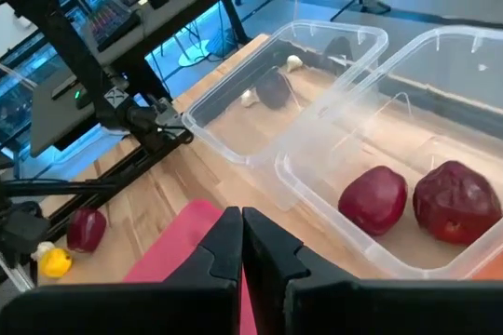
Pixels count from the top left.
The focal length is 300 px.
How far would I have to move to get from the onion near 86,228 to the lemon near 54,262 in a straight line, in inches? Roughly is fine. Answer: Somewhere around 4 inches.
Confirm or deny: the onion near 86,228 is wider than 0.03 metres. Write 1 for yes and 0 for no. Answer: 1
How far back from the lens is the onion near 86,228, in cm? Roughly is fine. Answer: Close to 57 centimetres.
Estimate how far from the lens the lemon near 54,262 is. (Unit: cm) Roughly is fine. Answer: 58 centimetres from the camera.
